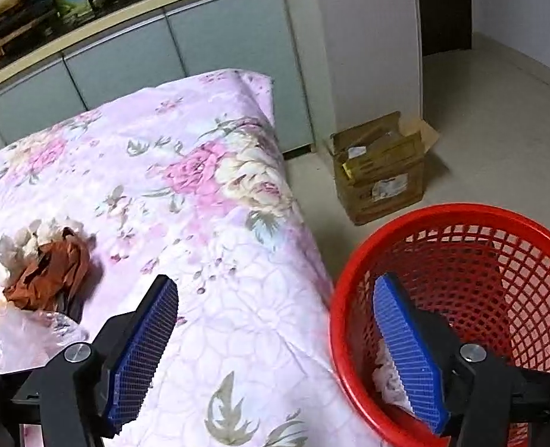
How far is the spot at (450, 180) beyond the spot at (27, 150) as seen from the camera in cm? 70.3
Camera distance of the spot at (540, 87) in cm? 149.0
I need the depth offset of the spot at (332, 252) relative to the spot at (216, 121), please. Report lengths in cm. 69.2
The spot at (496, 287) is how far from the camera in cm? 29.8
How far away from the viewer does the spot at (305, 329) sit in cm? 22.5
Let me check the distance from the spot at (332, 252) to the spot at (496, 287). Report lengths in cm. 82.8
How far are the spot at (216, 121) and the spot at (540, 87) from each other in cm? 193.1
